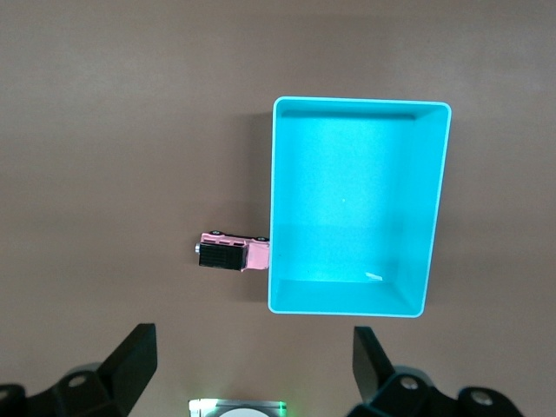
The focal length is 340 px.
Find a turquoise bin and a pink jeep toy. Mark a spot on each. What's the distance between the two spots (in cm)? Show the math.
Turquoise bin: pixel (358, 164), depth ≈ 56.1 cm
Pink jeep toy: pixel (219, 249), depth ≈ 54.6 cm
Difference in the image plane ≈ 26.9 cm
Depth difference = 56.1 - 54.6 = 1.5 cm
Total distance = √(difference in the image plane² + depth difference²) = √(26.9² + 1.5²) = 26.9 cm
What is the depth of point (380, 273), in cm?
60.5
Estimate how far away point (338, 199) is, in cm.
57.5
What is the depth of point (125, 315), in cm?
62.8
